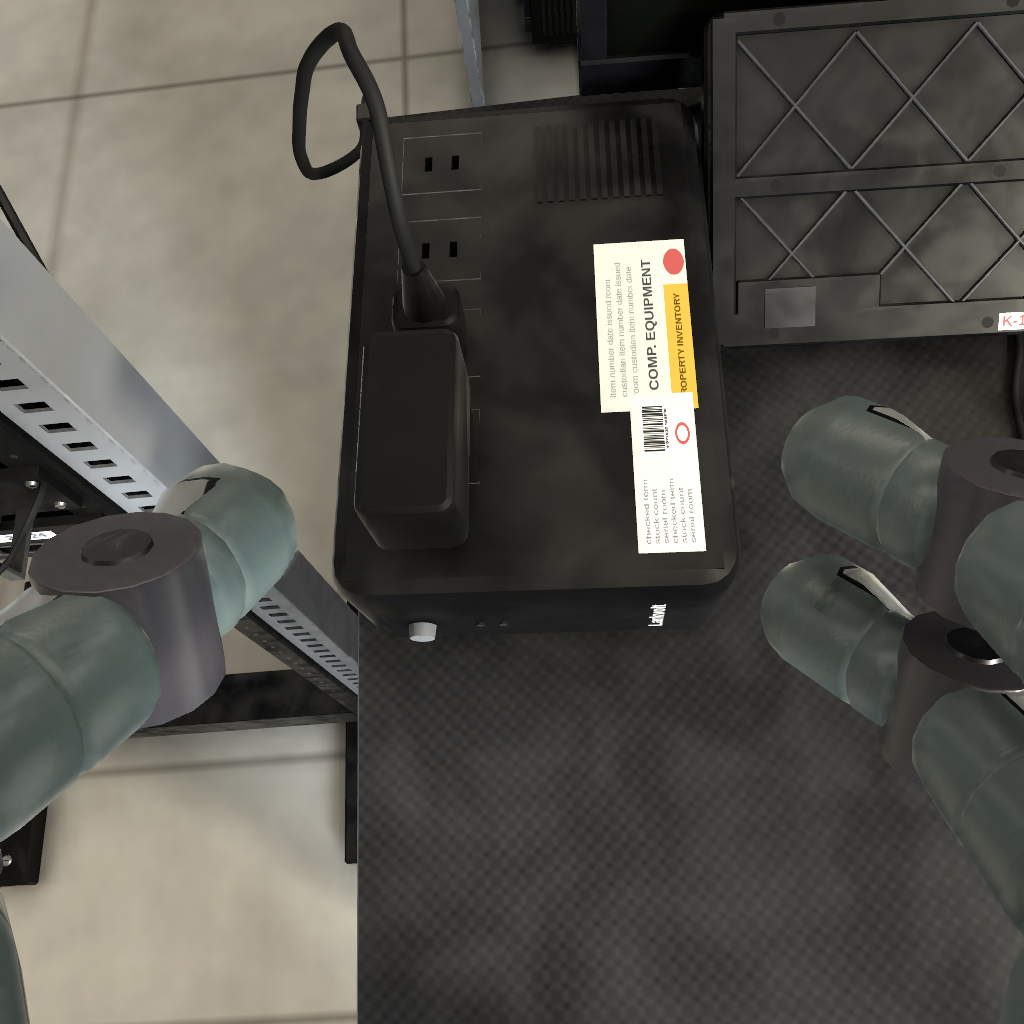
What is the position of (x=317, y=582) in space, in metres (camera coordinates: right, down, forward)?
(-0.169, 0.061, 0.823)

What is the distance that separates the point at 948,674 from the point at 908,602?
349 millimetres

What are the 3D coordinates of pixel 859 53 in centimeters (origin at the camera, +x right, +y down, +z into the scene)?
(15.6, -20.6, 42.4)

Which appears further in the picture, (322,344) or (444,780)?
(322,344)

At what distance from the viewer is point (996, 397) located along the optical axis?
1.511ft

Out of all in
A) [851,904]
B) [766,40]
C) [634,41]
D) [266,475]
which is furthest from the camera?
[266,475]

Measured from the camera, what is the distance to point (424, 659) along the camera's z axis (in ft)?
1.44

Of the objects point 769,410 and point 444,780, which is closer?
point 444,780

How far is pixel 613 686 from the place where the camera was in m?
0.42

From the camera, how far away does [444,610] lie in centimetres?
38.9

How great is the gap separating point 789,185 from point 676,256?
71 millimetres

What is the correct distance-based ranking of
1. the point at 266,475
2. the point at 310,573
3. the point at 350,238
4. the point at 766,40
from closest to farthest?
the point at 766,40 < the point at 310,573 < the point at 266,475 < the point at 350,238

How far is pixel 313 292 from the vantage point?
1.50m

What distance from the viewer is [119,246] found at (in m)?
1.57

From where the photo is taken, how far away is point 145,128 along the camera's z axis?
1662mm

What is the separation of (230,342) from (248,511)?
56.77 inches

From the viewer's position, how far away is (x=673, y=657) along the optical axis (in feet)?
1.40

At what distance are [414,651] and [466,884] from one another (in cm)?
10.4

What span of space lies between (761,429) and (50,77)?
176.2 cm

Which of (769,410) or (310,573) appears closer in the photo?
(769,410)

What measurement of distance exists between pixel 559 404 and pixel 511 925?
21.8 cm

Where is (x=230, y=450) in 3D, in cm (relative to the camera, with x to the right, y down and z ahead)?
(-41.9, -9.1, 140.5)

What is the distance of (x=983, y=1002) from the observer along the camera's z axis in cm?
36.7
